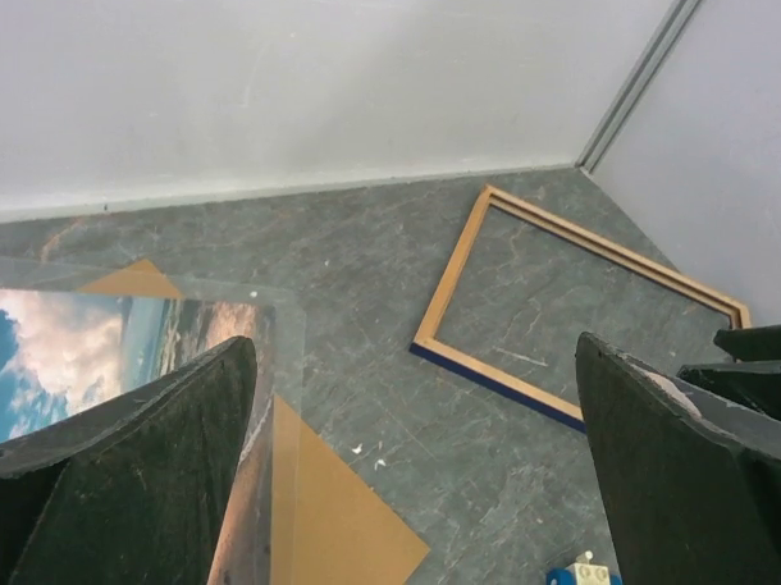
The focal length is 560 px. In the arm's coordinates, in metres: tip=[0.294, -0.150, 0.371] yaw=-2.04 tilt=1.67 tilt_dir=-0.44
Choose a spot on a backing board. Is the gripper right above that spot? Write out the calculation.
Backing board: at (332, 522)
Going straight down, the gripper lands: below the picture
Gap right in the picture ≈ 0.024 m
Gap up in the picture ≈ 0.090 m
Picture right, in the arm's axes = (cos(yaw), sin(yaw)) = (cos(-2.04), sin(-2.04)) = (-0.452, -0.892)
Picture up, in the arm's axes = (-sin(yaw), cos(yaw)) = (0.892, -0.452)
Move = gap right · picture right + gap up · picture up = 0.024 · (-0.452, -0.892) + 0.090 · (0.892, -0.452) = (0.069, -0.062) m
Target = tip + move = (0.294, -0.150) + (0.069, -0.062) = (0.363, -0.212) m
Length of the move = √(0.069² + (-0.062)²) = 0.093 m
Lined up (within 0.02 m)? 0.093 ≥ 0.02, so no
